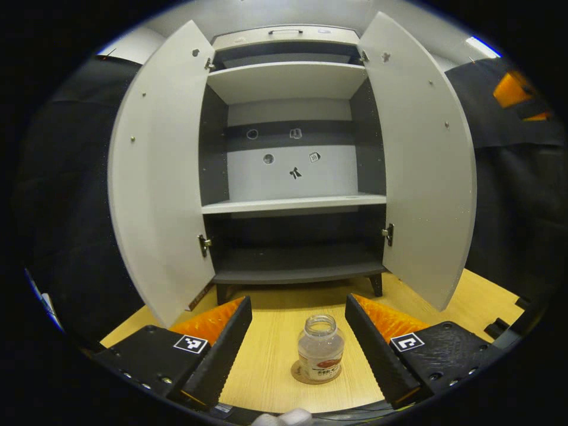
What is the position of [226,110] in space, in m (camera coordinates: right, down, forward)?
(-0.223, -0.438, 0.593)

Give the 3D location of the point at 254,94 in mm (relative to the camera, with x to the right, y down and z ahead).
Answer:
(-111, -467, 535)

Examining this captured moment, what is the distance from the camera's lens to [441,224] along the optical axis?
0.691 feet

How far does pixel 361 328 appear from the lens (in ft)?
0.315

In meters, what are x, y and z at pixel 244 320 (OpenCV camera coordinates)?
(-0.032, 0.094, 0.121)

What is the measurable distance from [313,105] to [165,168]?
1.918 ft

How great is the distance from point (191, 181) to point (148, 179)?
5.74 inches

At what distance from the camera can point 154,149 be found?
0.777ft

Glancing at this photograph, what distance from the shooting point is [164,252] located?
0.844 feet

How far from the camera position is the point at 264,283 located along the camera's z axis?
1.330 feet

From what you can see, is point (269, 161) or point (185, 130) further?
point (269, 161)

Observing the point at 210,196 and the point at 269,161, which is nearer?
the point at 210,196

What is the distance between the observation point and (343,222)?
65.2 centimetres

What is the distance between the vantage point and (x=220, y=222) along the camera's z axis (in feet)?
1.748

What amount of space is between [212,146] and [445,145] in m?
0.552

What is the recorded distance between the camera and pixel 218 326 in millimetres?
95

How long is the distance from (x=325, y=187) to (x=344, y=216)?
133 millimetres

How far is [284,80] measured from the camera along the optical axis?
44.8 cm

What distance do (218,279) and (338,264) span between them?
1.002 ft

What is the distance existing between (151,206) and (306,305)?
45.8cm

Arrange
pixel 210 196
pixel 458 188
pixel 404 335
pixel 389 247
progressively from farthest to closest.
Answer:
1. pixel 210 196
2. pixel 389 247
3. pixel 458 188
4. pixel 404 335

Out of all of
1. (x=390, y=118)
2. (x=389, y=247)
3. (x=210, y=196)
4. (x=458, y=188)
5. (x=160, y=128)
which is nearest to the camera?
(x=458, y=188)

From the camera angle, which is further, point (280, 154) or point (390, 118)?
point (280, 154)
